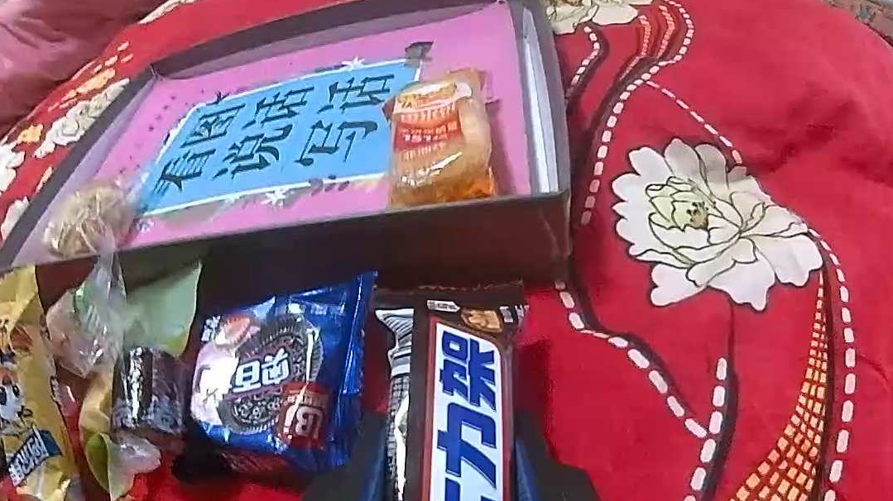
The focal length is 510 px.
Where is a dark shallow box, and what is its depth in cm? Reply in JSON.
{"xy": [376, 240], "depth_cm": 15.7}
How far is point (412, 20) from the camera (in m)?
0.304
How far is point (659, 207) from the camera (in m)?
0.183
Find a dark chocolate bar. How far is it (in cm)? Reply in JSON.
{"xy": [468, 422], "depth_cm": 10.0}
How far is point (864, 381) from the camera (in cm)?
11.9
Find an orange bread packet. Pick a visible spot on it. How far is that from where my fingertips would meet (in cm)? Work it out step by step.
Where the fingertips would meet: at (456, 436), depth ≈ 12.9 cm
Orange bread packet: at (442, 140), depth ≈ 17.4 cm
Forward = object depth − fingertip depth = 17.4 − 12.9 = 4.5 cm
Right of the fingertips ≈ -0.5 cm
Down from the fingertips ≈ -9.1 cm
Distance = √(forward² + right² + down²) = √(4.5² + (-0.5)² + (-9.1)²) = 10.2 cm
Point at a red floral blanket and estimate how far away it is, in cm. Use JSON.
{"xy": [831, 380], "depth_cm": 12.3}
